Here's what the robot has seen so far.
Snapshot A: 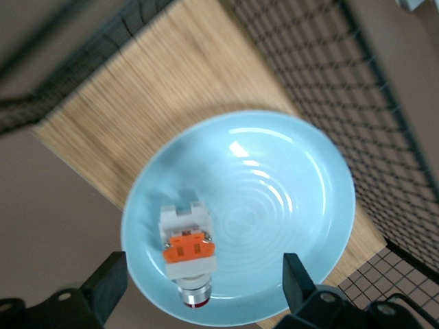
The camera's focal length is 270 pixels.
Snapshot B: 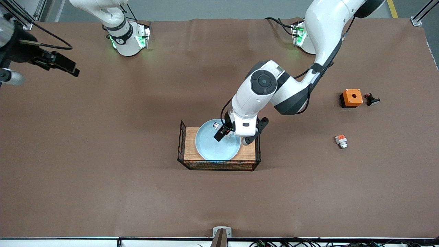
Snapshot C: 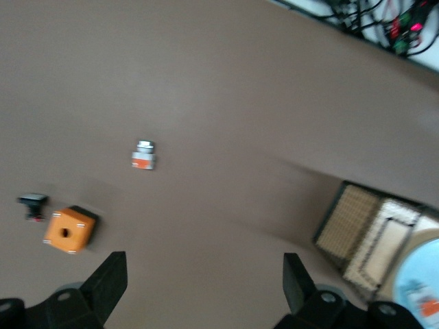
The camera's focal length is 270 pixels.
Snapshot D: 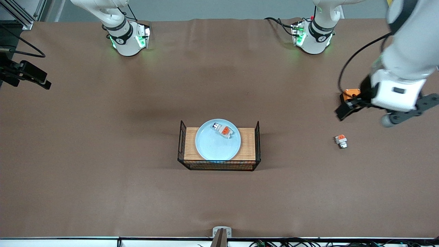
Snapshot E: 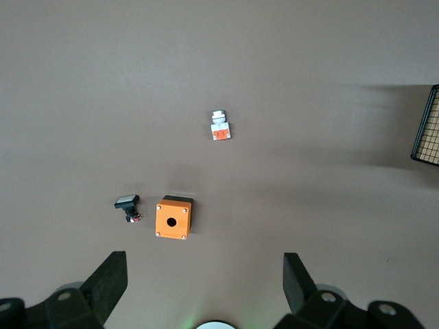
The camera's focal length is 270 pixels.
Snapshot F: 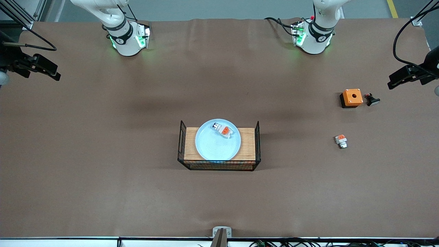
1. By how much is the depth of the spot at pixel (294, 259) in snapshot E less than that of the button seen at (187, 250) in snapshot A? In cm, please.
3.4
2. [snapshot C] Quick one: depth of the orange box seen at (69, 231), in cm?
57.3
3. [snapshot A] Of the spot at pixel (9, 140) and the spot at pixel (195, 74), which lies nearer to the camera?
spot at pixel (195, 74)
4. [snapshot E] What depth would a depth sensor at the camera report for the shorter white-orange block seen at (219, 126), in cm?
56.7
